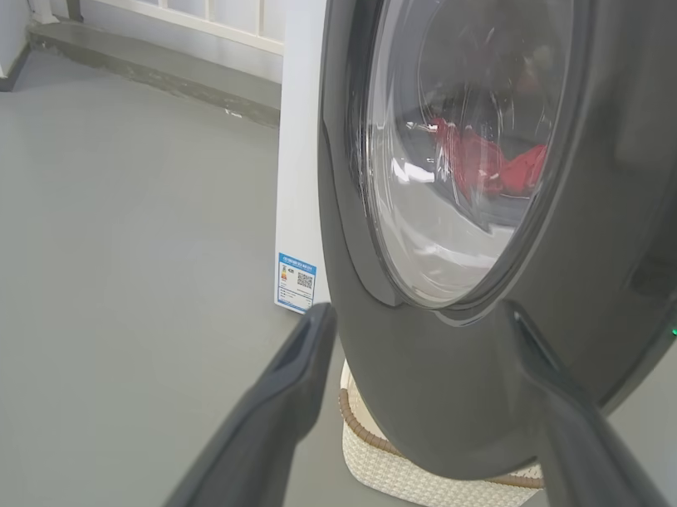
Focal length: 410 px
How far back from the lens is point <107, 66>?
I'd say 141.9 cm.
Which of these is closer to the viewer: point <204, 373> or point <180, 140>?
Point <204, 373>, by the look of it.
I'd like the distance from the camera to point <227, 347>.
Maybe 66.2 cm.
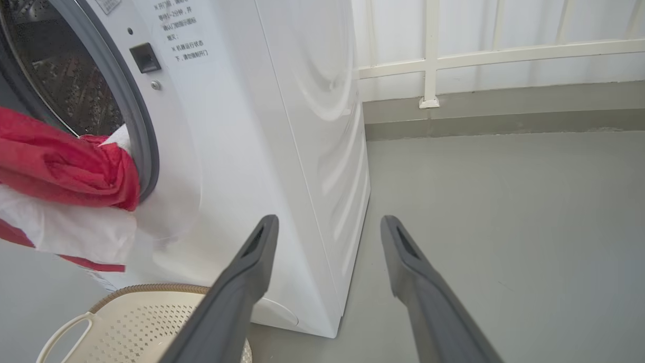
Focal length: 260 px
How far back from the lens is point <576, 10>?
I'd say 71.4 cm.
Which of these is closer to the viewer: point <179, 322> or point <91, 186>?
Point <91, 186>, by the look of it.
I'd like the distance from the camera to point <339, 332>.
Maybe 43.2 cm.
